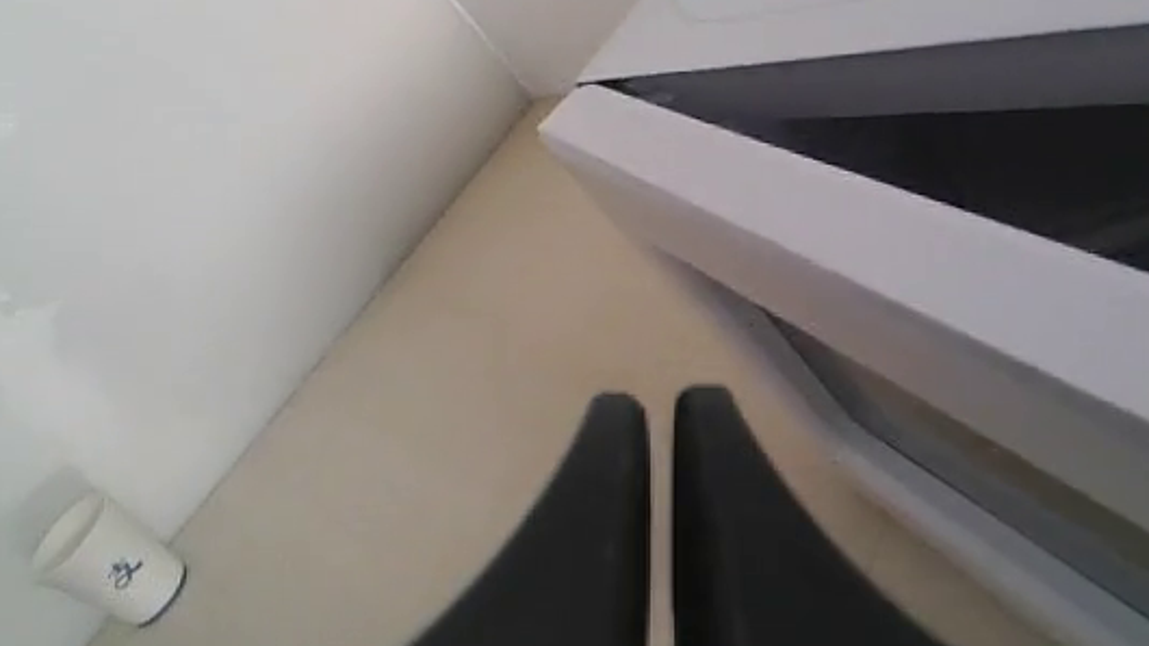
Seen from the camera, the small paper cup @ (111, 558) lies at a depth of 77.0 cm.
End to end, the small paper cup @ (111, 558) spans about 10.3 cm.
